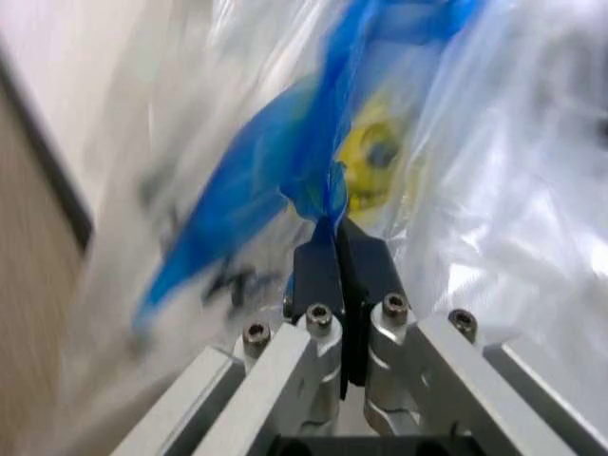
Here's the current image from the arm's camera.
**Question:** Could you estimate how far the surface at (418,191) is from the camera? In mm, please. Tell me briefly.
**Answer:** It's about 200 millimeters away.

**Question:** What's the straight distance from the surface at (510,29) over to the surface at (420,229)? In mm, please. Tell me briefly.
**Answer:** roughly 97 millimeters

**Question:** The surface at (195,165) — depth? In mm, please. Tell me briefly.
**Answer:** Roughly 267 millimeters.

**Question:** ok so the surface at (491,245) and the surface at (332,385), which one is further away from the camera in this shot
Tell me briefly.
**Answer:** My answer is the surface at (491,245).

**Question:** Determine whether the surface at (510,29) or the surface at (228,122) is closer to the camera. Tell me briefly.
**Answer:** The closer one is the surface at (510,29).

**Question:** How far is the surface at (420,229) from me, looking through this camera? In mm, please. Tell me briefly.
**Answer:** 201 millimeters.

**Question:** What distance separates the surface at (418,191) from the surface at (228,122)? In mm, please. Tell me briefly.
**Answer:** They're about 149 millimeters apart.

